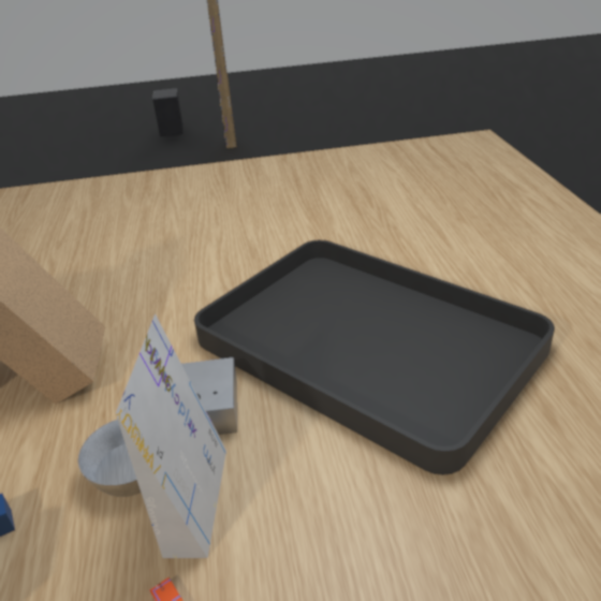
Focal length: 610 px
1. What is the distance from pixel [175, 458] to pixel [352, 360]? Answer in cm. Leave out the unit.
24.6
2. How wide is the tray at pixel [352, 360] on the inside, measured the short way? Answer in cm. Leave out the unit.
22.1
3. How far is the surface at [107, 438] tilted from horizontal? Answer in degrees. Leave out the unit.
71
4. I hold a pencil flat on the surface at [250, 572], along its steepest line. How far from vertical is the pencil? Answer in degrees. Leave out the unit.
90
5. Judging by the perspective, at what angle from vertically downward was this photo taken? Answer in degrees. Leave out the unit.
56
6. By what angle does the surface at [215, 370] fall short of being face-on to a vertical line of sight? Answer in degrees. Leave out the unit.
0
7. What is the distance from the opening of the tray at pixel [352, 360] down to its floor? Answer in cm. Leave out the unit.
2.5
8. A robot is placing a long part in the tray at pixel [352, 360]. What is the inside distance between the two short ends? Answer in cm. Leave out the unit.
31.9
